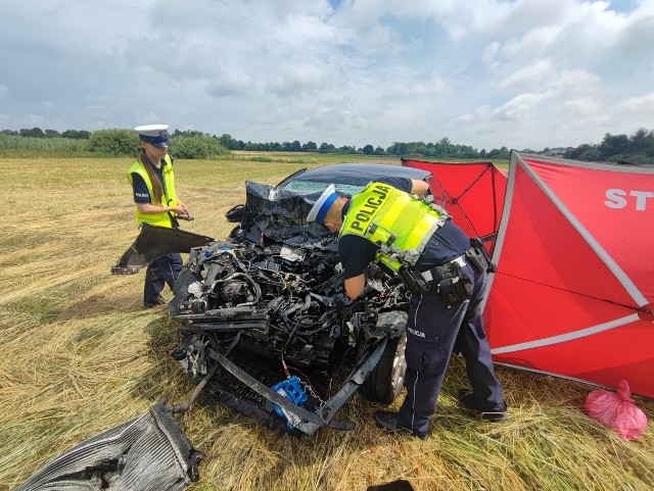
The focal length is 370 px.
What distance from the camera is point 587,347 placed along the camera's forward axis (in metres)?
2.75

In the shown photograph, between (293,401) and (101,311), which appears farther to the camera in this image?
(101,311)

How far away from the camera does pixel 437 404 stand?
8.98ft

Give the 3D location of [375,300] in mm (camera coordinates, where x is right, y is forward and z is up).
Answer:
(344, 2605, -392)

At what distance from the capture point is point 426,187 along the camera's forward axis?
3.68 m

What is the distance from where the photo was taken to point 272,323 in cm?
242

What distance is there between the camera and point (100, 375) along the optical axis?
3.07m

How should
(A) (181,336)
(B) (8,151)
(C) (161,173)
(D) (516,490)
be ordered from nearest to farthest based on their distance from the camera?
(D) (516,490), (A) (181,336), (C) (161,173), (B) (8,151)

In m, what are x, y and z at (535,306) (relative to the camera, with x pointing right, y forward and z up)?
(1.63, 2.86, -0.48)

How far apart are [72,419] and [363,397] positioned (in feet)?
6.89

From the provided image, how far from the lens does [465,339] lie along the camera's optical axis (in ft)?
8.35

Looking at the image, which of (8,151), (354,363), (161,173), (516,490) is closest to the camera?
(516,490)

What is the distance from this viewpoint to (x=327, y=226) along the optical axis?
231cm

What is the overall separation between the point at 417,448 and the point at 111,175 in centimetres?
2099

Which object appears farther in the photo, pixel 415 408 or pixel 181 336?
pixel 181 336

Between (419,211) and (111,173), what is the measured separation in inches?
876

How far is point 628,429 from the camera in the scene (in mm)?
2453

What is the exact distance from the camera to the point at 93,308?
426 centimetres

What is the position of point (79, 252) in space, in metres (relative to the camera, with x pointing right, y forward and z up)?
(-4.28, 6.35, -0.12)

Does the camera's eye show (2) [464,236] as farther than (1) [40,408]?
No

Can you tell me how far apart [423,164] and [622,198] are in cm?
397

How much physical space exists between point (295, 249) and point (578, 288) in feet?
7.23

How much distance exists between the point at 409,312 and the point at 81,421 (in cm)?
241
